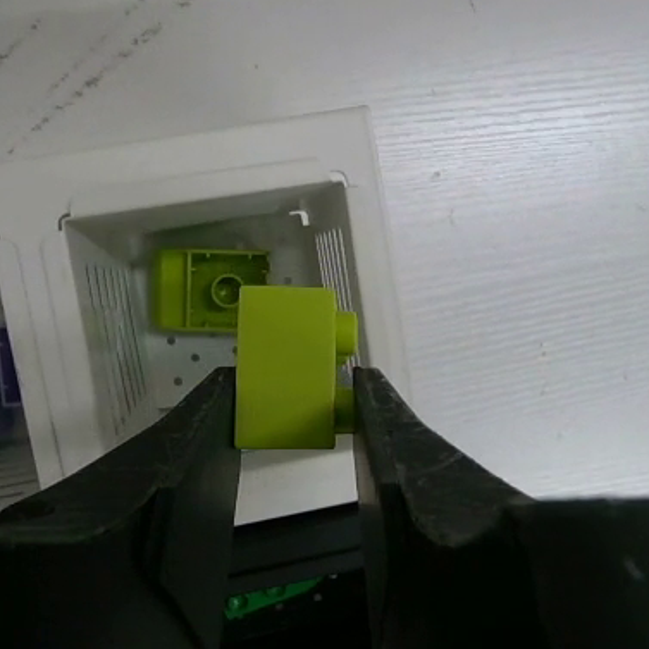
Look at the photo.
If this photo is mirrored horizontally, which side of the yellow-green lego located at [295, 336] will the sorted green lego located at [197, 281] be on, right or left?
right
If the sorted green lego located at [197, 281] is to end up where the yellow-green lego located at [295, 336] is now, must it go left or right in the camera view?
right
